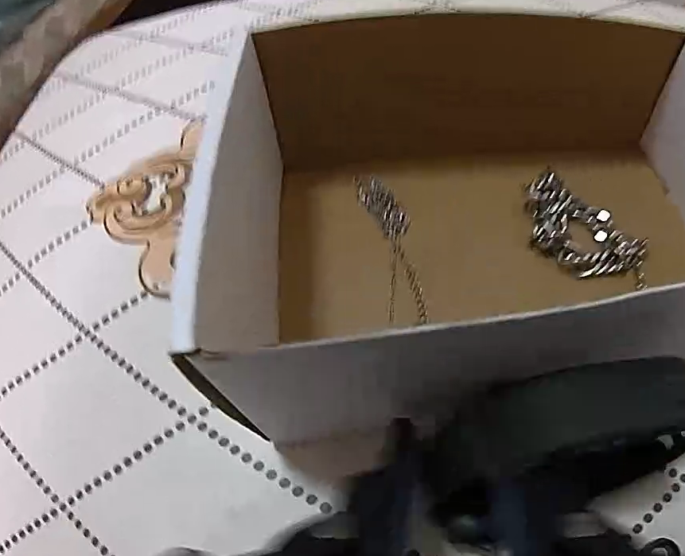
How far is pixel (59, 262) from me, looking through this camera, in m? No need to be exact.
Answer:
0.20 m.
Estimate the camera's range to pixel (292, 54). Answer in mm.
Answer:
165 mm.
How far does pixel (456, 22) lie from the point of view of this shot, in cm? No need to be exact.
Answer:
15 cm.
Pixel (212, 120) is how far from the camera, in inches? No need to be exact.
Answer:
5 in.
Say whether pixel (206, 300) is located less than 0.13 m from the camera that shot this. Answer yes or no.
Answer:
Yes.
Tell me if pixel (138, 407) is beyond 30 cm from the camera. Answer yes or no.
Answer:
No.
